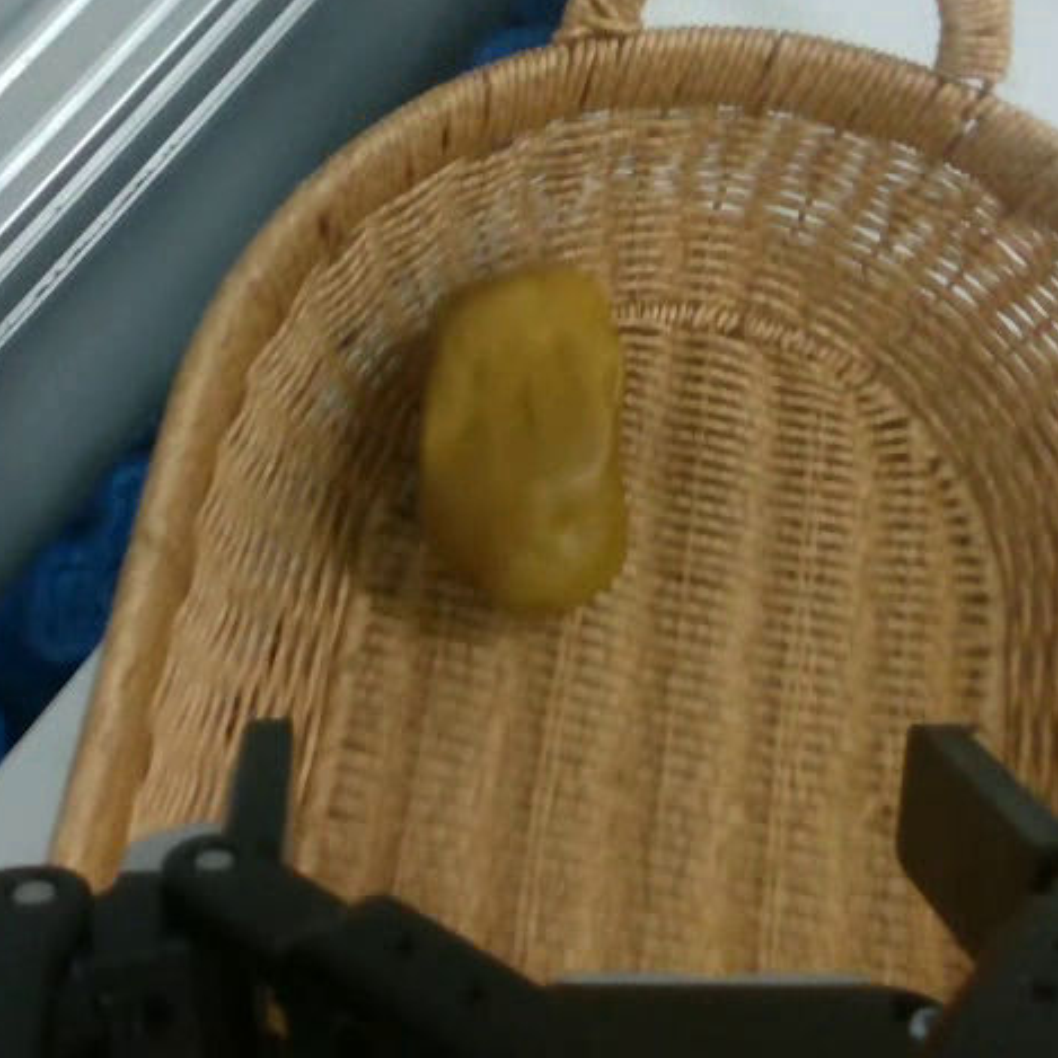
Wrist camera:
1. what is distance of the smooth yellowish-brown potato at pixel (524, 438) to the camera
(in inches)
About 13.2 inches
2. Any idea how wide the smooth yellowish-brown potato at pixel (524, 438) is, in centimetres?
About 5.0 centimetres
